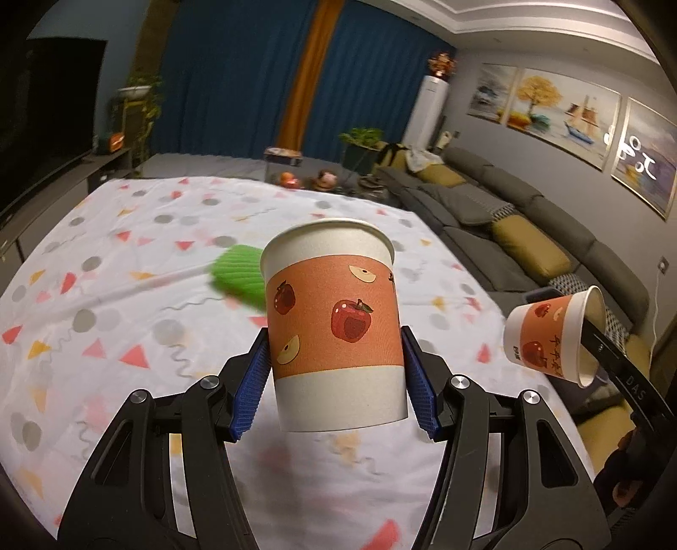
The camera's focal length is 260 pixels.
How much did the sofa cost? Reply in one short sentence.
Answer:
I can't tell the sofa's price from a photo.
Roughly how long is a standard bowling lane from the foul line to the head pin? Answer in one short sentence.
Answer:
It is 60 feet, or about 18.3 metres, long.
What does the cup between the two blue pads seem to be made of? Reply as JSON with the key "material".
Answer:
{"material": "paper"}
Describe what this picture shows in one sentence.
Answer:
A black gripper with blue pads holds a fruit-print cup above a table with a patterned cloth, while a second similar cup is held at the right, in a living room with a long sofa and blue curtains.
Estimate the camera's range to the upright apple-print paper cup seen at 334,322. Measure in inches.
Answer:
Approximately 3.5 in.
